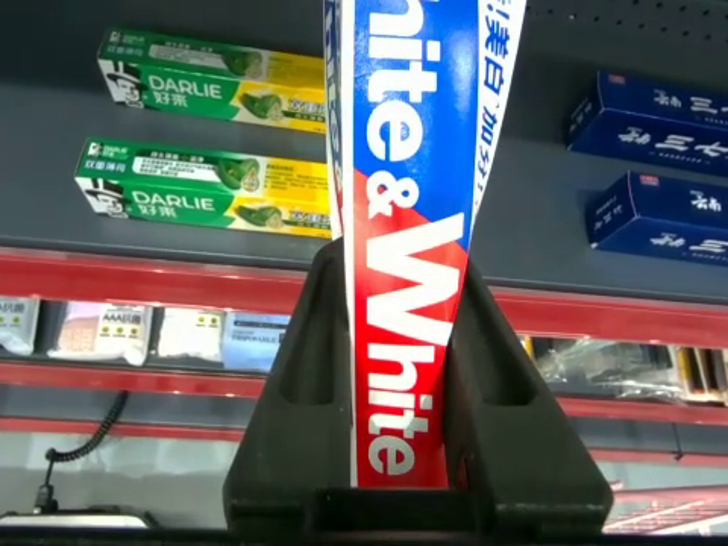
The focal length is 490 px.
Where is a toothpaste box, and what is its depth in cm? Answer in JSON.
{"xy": [155, 182], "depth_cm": 31.8}
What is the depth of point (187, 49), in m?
0.36
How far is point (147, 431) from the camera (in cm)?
110.0
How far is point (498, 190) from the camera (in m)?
0.41
